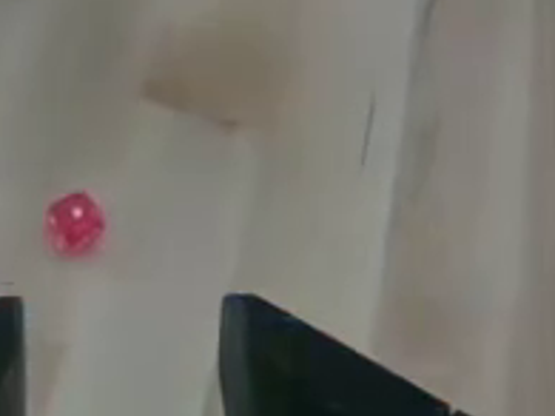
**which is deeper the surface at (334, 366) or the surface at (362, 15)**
surface at (362, 15)

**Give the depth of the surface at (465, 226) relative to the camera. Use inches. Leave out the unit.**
13.0

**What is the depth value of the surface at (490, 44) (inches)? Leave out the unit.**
14.6

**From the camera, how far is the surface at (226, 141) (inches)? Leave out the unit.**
12.5

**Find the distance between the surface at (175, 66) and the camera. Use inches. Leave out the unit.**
12.8

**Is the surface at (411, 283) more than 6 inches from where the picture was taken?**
yes

